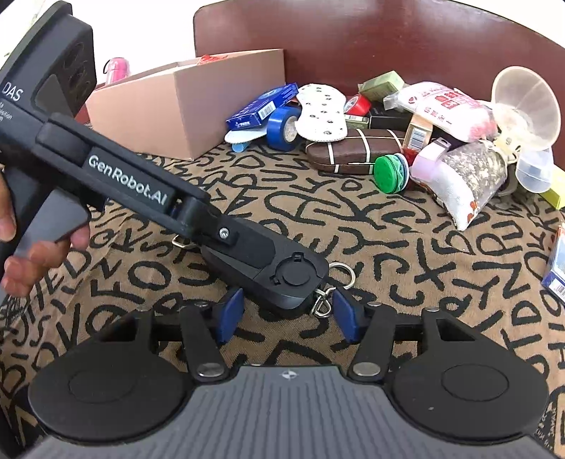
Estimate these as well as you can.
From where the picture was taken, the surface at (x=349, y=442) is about 35 millimeters away.
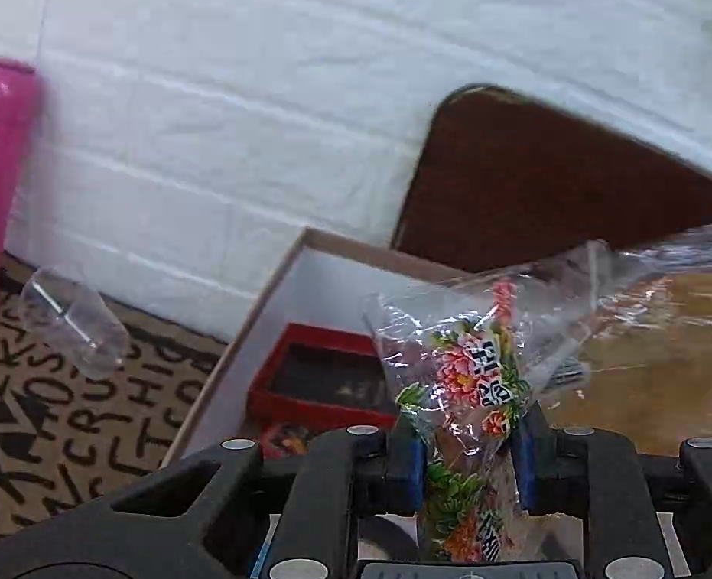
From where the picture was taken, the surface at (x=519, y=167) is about 353 millimeters away.
